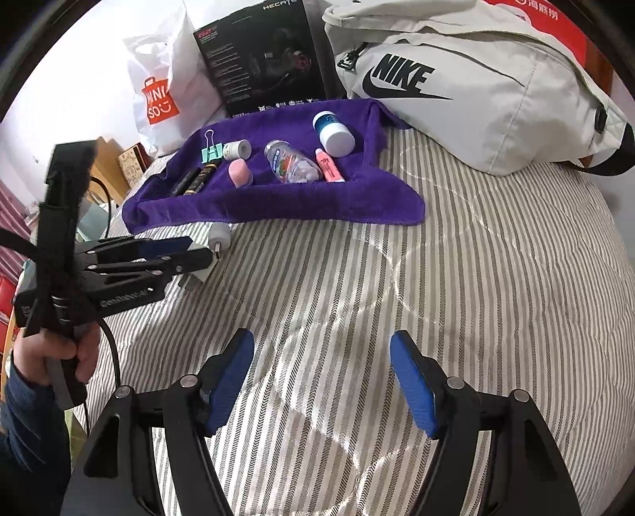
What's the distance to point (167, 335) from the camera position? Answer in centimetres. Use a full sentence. Measured from the camera, point (167, 335) is 19 cm away.
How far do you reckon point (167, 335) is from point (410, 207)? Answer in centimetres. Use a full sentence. Point (167, 335) and point (410, 207) sit about 25 cm from each other.
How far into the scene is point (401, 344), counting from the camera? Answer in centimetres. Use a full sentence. Along the camera's viewing axis, point (401, 344) is 10 cm out.
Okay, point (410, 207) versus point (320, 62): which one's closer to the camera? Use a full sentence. Between point (410, 207) and point (320, 62), the one closer to the camera is point (410, 207).
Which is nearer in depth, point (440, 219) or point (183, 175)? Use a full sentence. In the comparison between point (440, 219) and point (183, 175), the closer to the camera is point (440, 219).
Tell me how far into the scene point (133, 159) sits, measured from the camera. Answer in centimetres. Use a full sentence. The estimated depth of point (133, 159) from the camera is 61 cm.
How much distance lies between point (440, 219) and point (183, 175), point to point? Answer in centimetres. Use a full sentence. A straight line from point (440, 219) to point (183, 175) would be 38 cm long.
